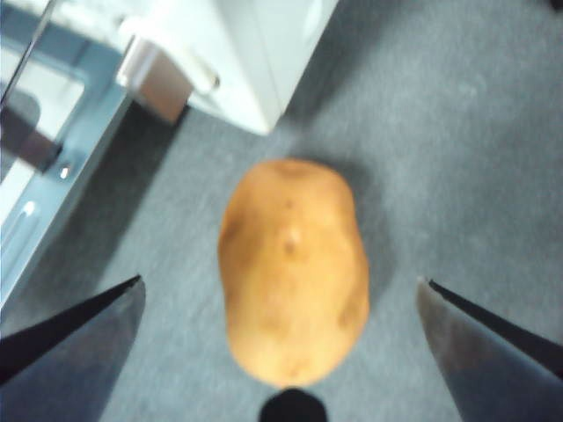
Side to side, the width of the potato is about 58 mm.
The longest side of the potato is approximately 90 mm.
